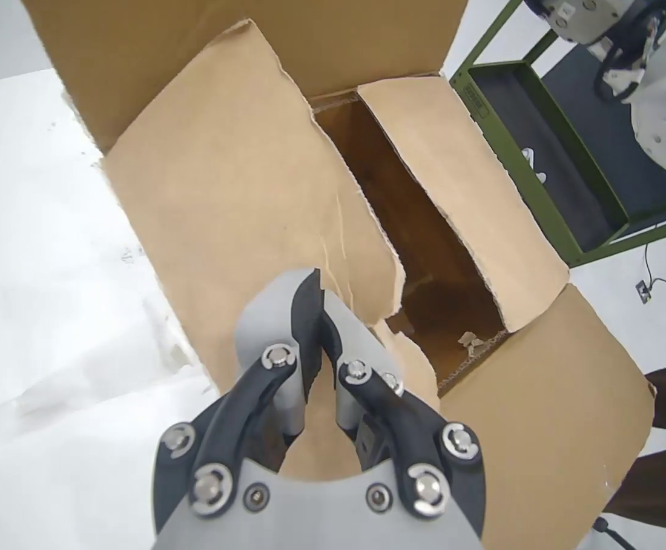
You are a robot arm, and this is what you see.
> Tell me how far into the scene the green metal rack located at [550, 153] sits, measured from the camera.
Looks like 94.9 cm.
> Point [625, 228] — depth?
Depth: 89.8 cm.
> Point [112, 350] — depth?
Its depth is about 27.0 cm.
> Find the distance between point [572, 122] and the camera.
It's 116.6 cm away.
> Depth estimate for point [27, 245], please.
It's roughly 27.1 cm from the lens.
> Where along the depth axis is point [89, 158], counting from the camera?
Roughly 31.8 cm.
> How far from point [625, 228] is point [112, 350]?
Somewhere around 132.9 cm.
> In this image, is point [80, 446] over 56 cm away from the camera?
Nope.
